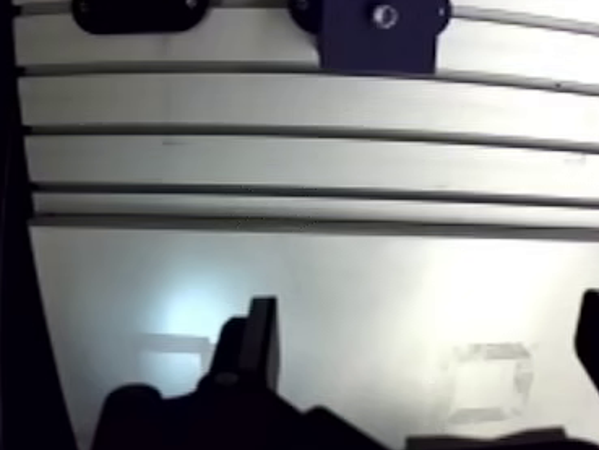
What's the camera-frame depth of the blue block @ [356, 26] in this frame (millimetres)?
Depth: 377mm.
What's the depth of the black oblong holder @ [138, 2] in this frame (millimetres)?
Depth: 420mm.
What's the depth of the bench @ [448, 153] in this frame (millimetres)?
Depth: 484mm.
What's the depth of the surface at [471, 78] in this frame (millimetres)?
Depth: 464mm.
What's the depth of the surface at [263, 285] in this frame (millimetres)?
Depth: 523mm.
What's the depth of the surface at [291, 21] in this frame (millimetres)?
Depth: 443mm.
